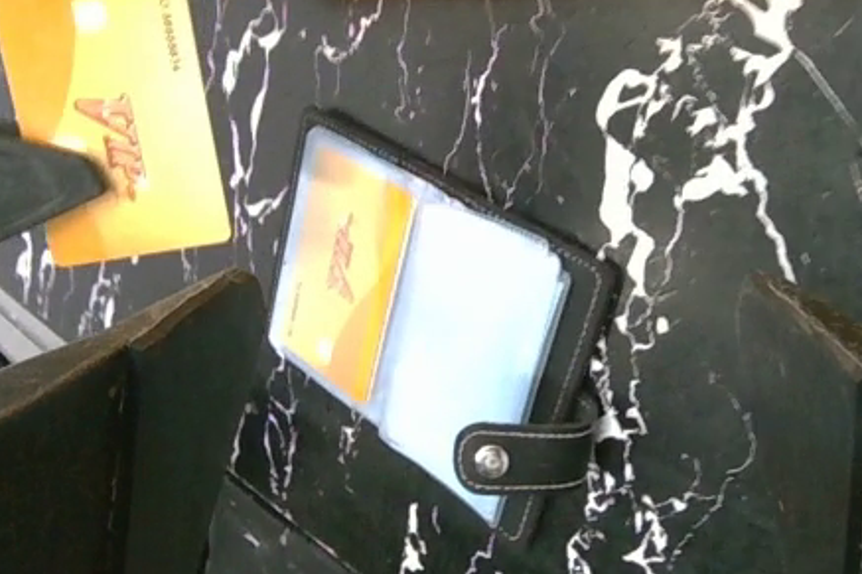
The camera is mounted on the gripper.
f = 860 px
How far do the arm's fingertips sit from the orange card at (91, 32)? Round it. -> 7 inches, roughly.
